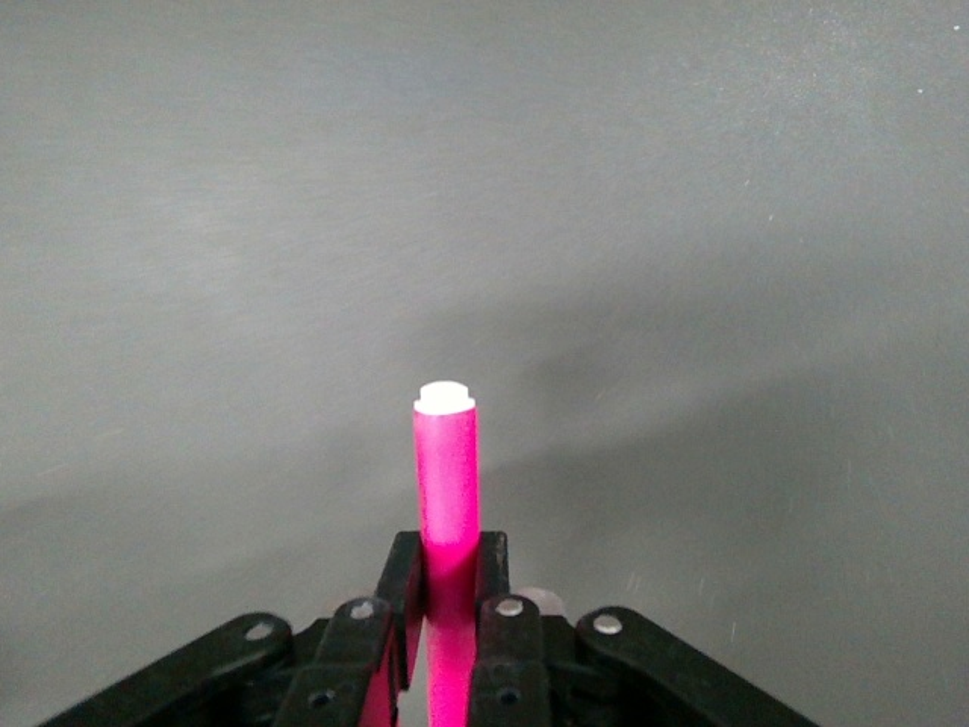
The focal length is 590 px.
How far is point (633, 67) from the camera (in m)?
0.210
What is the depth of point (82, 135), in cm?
20.8
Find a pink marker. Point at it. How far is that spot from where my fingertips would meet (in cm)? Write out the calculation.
Where the fingertips would meet: at (452, 591), depth ≈ 16.4 cm
Pink marker: at (445, 415), depth ≈ 14.3 cm
Forward = object depth − fingertip depth = 14.3 − 16.4 = -2.1 cm
Right of the fingertips ≈ 0.0 cm
Down from the fingertips ≈ -5.1 cm
Distance = √(forward² + right² + down²) = √((-2.1)² + 0.0² + (-5.1)²) = 5.5 cm
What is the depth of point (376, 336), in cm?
22.5
